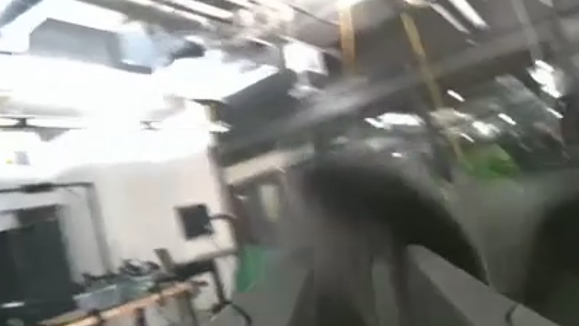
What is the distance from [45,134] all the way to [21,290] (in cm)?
137.6

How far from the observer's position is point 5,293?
3421 mm

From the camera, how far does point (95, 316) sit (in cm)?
318.9

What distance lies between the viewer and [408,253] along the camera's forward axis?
3.91 inches

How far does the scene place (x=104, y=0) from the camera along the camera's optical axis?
3.42 m

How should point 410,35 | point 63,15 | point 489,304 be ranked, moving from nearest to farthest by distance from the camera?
point 489,304, point 63,15, point 410,35

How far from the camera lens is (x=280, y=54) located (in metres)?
4.50

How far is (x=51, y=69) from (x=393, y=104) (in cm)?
292.1

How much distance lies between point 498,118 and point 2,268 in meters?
4.17

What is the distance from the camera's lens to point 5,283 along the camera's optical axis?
3464mm

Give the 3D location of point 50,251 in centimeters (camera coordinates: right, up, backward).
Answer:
(-181.6, -67.4, -365.5)

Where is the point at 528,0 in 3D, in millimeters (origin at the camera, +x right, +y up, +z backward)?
(2041, 1381, -3940)

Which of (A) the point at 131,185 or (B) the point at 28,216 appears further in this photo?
(A) the point at 131,185

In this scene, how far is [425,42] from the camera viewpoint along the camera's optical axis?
4.35 m

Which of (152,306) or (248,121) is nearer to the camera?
(152,306)

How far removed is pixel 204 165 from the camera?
4.88 meters

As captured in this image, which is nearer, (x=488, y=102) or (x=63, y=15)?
(x=63, y=15)

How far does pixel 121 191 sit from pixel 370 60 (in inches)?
103.85

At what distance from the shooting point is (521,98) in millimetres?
4021

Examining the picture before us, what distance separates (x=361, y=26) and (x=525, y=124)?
1780mm

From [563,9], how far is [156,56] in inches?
134.50

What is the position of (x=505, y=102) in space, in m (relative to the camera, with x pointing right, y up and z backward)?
(1.919, 0.535, -4.088)

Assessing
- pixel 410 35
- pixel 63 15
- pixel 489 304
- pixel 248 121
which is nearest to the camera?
pixel 489 304
